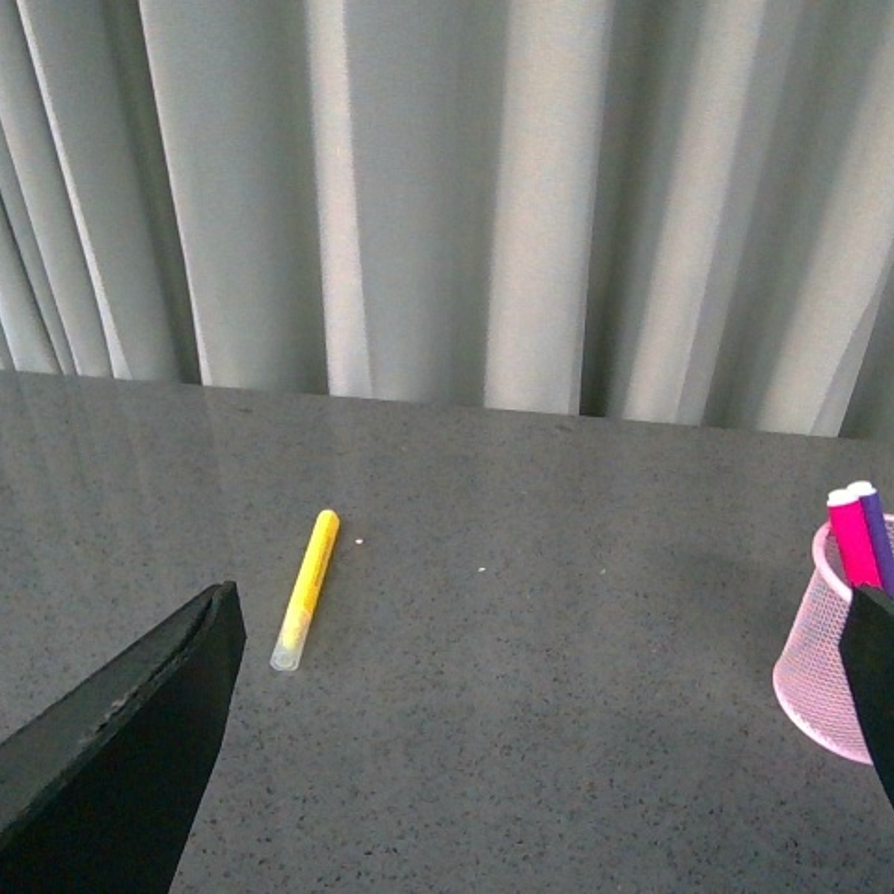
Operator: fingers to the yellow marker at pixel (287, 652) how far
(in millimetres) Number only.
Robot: 343
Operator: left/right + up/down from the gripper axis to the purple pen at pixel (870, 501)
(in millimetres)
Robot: right 179, down 120
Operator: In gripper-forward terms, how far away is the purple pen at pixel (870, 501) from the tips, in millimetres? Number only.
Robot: 210
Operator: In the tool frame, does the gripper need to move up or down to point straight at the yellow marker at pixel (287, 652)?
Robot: down
